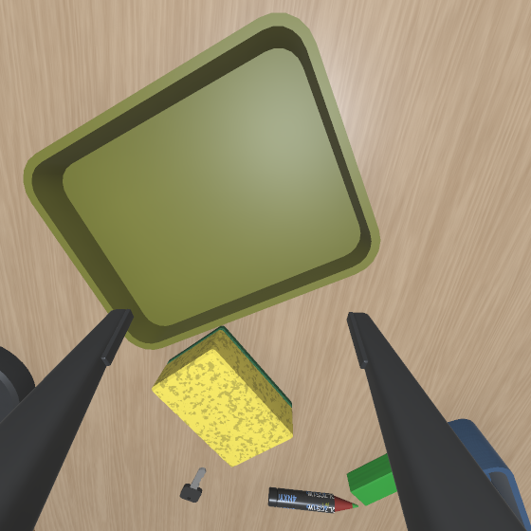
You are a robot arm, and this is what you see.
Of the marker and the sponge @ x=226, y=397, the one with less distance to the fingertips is the sponge.
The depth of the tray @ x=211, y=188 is 189 millimetres.
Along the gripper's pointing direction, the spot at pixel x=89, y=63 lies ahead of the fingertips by 141 millimetres.
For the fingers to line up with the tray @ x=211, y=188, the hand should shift 28 millimetres left.
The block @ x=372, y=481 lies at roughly 251 millimetres from the camera.
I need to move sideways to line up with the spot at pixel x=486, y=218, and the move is 165 millimetres right.
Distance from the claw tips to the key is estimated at 293 millimetres.
